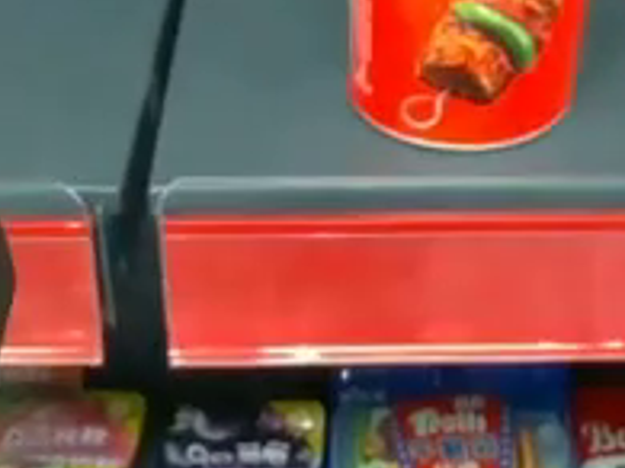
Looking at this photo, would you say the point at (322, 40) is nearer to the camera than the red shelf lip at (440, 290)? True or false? False.
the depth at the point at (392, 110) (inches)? 11.4 in.
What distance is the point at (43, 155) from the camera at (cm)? 29.1 cm.
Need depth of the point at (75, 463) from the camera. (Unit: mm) 667 mm.
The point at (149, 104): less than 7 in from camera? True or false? False.
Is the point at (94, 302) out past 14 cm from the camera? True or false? True.
